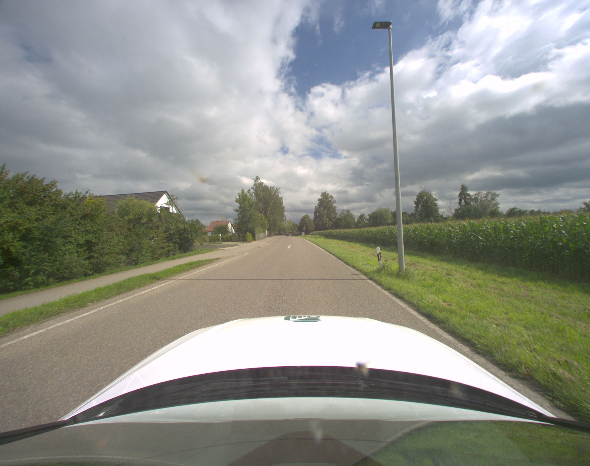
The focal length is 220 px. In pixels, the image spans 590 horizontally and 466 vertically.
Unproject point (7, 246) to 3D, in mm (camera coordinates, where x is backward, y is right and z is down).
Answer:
(-8581, -11353, 578)

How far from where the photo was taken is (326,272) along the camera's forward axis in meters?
8.40

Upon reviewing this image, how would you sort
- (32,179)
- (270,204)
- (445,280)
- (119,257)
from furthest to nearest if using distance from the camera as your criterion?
(270,204) > (119,257) > (32,179) > (445,280)

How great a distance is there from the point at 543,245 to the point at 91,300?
1376cm

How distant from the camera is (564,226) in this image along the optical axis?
285 inches

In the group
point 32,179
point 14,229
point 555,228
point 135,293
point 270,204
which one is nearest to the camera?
point 135,293

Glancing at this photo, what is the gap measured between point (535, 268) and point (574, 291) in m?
3.59

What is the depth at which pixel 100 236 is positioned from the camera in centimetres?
1194

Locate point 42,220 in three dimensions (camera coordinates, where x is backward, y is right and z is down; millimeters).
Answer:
(-9114, -10580, -473)

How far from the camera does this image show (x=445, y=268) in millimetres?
9170

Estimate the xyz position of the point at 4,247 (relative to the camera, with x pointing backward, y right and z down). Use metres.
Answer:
(-8.30, -11.08, 0.60)

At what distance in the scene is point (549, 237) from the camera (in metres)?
7.27

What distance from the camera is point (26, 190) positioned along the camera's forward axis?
10115mm

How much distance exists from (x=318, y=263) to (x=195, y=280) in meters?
5.75

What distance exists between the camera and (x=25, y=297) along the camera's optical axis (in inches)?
298

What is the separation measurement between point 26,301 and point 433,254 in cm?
1822

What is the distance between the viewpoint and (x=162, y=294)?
578 cm

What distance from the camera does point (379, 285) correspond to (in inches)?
245

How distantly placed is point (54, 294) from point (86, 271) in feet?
11.0

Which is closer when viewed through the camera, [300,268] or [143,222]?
[300,268]

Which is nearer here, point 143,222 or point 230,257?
point 230,257

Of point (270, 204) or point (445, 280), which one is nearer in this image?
point (445, 280)

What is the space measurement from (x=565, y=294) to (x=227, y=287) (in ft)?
27.8
